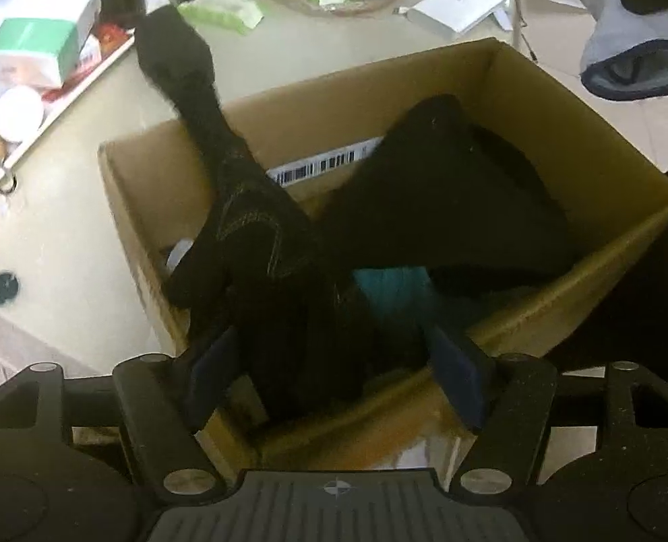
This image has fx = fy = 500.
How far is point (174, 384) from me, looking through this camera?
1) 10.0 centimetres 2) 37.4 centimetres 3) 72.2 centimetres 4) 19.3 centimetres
1
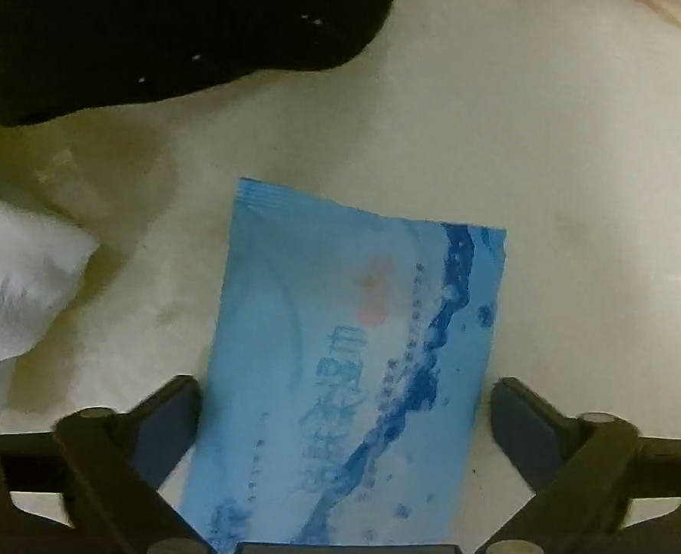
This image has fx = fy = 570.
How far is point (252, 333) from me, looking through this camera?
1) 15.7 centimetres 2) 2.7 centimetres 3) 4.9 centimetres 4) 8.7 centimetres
1
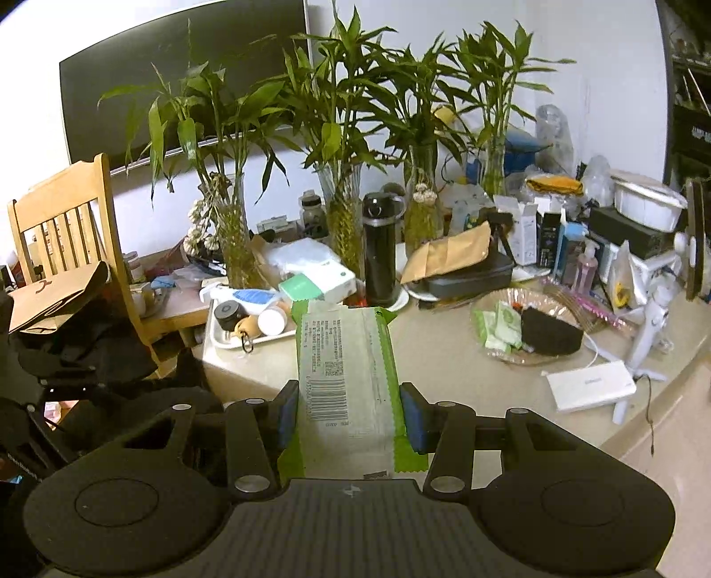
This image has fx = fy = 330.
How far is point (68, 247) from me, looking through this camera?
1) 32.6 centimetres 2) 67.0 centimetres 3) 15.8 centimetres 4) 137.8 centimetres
2
